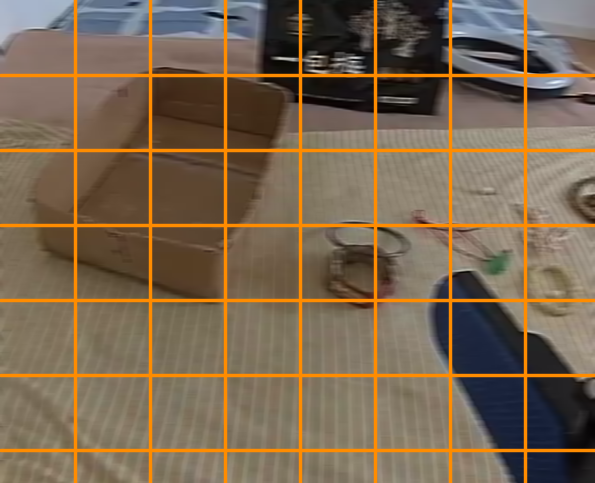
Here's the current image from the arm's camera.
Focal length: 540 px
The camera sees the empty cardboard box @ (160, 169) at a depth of 52.9 cm.
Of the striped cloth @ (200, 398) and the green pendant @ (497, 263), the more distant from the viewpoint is the green pendant.
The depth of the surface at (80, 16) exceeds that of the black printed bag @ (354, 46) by 25.0 cm.
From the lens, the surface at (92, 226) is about 37.9 cm away.
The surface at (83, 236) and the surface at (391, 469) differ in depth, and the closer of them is the surface at (391, 469).
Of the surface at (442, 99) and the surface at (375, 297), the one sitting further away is the surface at (442, 99).
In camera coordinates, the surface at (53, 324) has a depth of 38.1 cm.
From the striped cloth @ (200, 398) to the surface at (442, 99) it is 53.5 cm.
